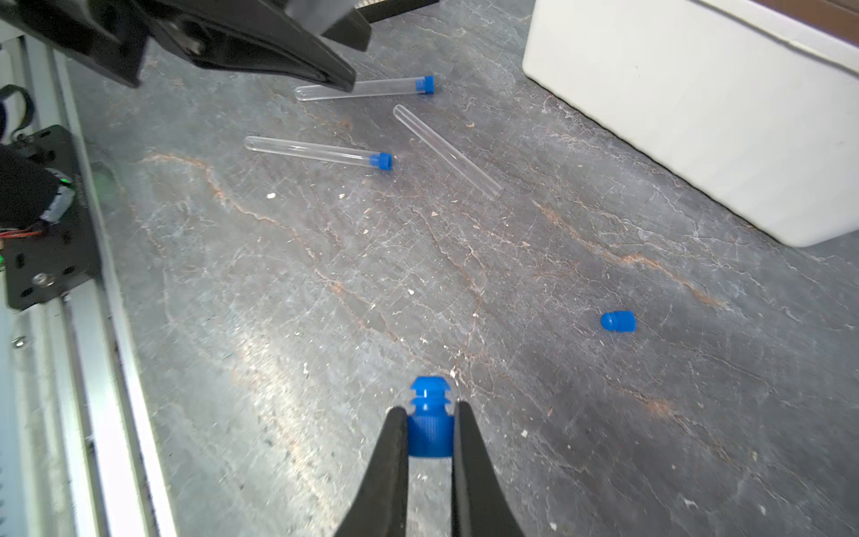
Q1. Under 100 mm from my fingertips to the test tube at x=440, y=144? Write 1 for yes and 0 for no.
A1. 0

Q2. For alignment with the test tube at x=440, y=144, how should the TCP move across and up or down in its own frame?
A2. 1.5 cm to the right, 4.8 cm up

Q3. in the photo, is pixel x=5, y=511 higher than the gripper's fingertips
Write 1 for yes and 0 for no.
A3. 0

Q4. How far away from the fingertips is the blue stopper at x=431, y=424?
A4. roughly 0.9 cm

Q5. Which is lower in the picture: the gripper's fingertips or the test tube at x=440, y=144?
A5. the gripper's fingertips

